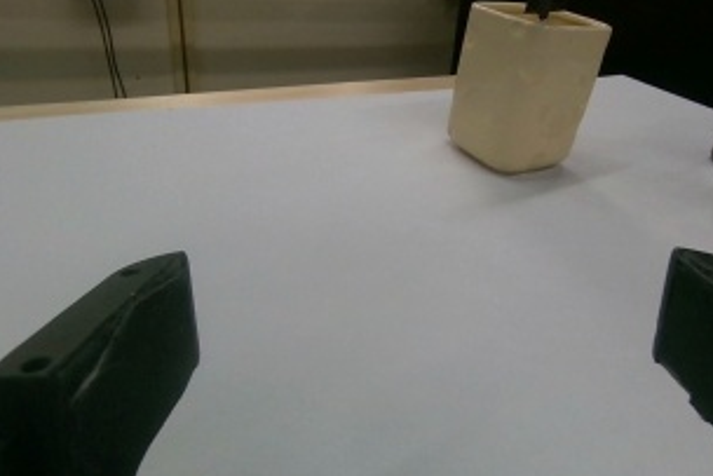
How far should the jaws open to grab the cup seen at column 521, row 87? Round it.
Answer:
0.10 metres
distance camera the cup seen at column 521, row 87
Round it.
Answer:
0.34 metres
